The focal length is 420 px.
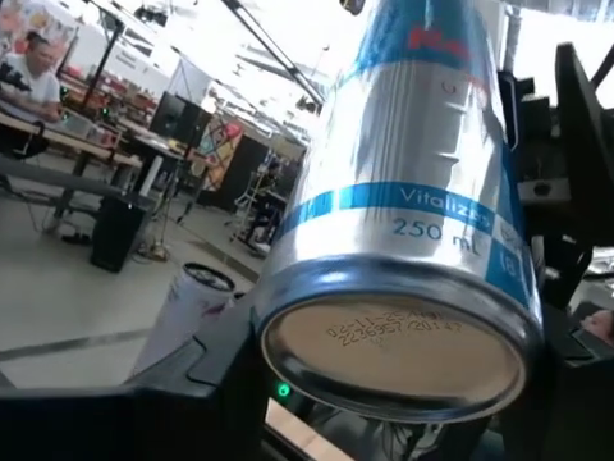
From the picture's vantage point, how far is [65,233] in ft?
11.525

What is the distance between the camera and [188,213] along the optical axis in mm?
5357

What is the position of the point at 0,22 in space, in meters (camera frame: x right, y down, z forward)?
(-2.679, -1.818, 3.701)

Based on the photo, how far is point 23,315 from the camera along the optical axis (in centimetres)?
221.5

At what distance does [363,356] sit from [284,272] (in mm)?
21

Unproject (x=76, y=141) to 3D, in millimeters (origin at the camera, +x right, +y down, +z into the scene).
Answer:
(-1666, -641, 3037)

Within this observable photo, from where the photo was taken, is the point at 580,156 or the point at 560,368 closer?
the point at 560,368

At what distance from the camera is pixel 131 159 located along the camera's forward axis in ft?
11.531

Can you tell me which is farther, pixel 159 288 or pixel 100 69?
pixel 100 69

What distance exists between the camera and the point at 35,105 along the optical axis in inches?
119.65

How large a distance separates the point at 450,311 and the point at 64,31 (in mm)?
5075

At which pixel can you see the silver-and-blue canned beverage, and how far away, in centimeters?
(413, 256), 6.2 centimeters

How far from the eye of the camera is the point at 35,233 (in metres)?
3.268

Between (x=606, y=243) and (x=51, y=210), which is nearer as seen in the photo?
(x=606, y=243)

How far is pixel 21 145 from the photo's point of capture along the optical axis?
296.5 cm

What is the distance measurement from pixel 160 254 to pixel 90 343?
1.719 meters

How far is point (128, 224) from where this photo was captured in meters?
3.272

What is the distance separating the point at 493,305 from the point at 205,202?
211.27 inches
